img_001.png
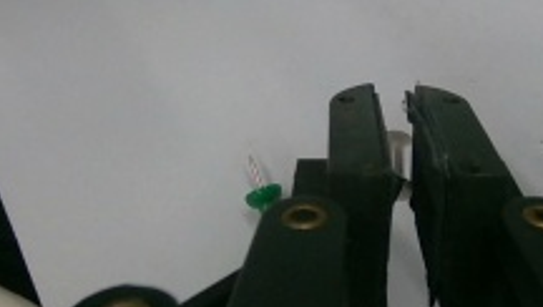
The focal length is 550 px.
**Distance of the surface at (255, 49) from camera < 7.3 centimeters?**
Nope.

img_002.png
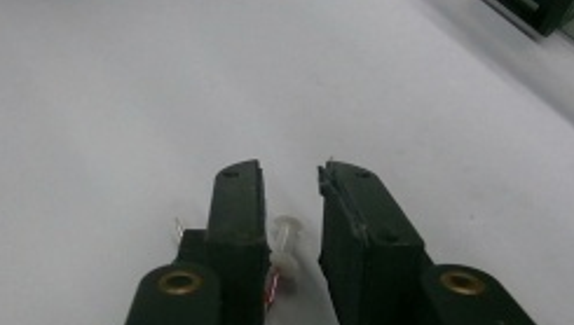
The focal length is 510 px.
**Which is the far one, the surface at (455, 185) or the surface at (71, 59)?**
The surface at (71, 59).

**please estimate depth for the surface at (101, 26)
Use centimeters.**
15.9 centimeters.

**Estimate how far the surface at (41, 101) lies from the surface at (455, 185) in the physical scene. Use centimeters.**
11.8 centimeters.

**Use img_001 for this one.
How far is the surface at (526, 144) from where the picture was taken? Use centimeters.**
12.6 centimeters.

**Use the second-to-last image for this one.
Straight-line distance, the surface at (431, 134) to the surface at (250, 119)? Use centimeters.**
7.5 centimeters.

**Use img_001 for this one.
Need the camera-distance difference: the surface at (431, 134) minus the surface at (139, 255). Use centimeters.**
-6.2 centimeters.

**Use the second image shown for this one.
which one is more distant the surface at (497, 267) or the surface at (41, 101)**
The surface at (41, 101).

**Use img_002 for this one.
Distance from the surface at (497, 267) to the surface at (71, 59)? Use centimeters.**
13.2 centimeters.

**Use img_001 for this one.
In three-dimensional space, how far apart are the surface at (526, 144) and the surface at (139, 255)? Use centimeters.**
9.8 centimeters.

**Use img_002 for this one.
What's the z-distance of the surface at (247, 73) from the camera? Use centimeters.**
14.9 centimeters.

